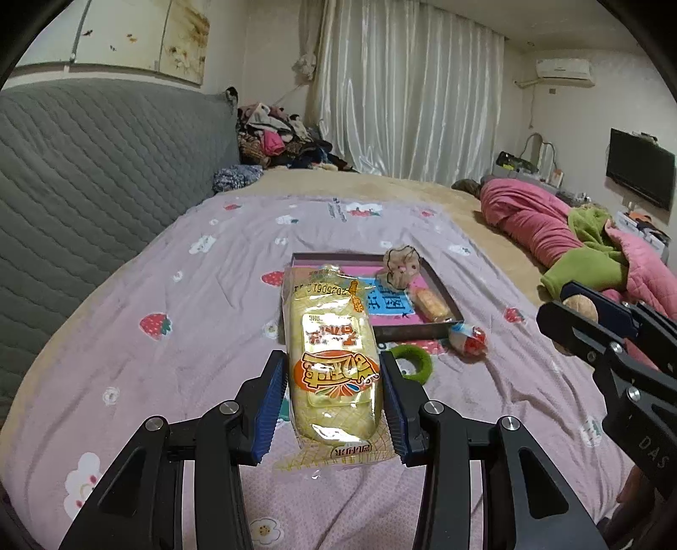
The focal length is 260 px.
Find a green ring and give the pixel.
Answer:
(415, 358)

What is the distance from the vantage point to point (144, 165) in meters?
0.61

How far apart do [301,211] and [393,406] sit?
0.83 m

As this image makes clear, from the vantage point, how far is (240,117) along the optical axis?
1.73 metres

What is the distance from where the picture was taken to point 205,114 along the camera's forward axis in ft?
3.39

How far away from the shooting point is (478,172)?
2661 mm

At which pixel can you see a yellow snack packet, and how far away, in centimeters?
[326, 322], 11.5 centimeters

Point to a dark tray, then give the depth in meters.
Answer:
[415, 328], 0.409 meters

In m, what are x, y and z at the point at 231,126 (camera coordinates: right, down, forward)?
(-0.668, -1.058, 1.360)

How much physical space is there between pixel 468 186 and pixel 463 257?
4.310ft

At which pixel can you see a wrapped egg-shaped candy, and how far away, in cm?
[468,339], 36.6 cm

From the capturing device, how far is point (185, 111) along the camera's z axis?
82.5cm

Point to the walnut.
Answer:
(581, 306)

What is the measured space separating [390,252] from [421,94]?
265.3cm

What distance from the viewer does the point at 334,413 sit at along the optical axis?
93mm

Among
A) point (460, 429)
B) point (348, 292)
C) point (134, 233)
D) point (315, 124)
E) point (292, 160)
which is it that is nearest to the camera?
point (460, 429)

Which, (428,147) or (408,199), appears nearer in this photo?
(408,199)

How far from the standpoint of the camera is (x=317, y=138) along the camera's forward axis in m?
2.25

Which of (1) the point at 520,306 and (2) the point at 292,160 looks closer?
(1) the point at 520,306

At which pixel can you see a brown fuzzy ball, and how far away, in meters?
(401, 267), 0.532 meters

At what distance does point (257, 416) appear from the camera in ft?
0.25

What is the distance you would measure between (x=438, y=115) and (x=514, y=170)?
109.6 cm

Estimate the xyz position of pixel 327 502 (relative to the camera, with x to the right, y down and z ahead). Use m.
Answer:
(-0.007, 0.211, 0.195)
